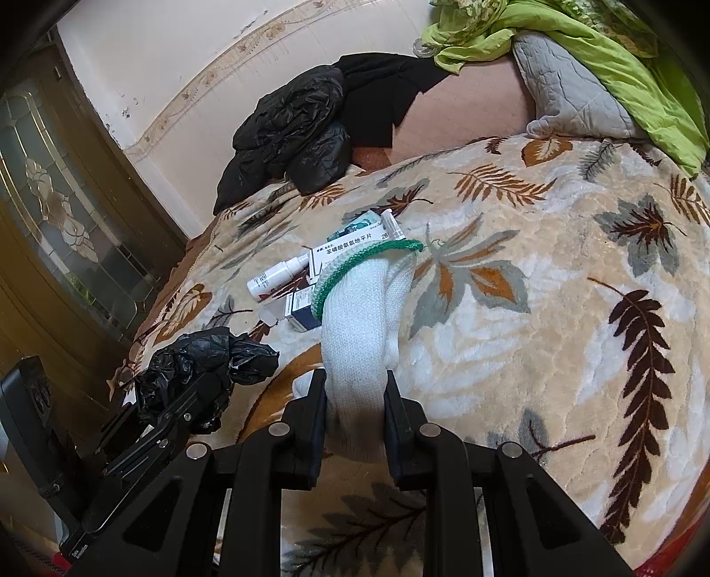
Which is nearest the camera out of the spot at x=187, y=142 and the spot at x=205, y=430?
spot at x=205, y=430
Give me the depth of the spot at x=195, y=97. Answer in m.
0.668
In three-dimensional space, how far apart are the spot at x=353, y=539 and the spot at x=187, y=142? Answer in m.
1.243
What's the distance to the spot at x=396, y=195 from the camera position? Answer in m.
0.409
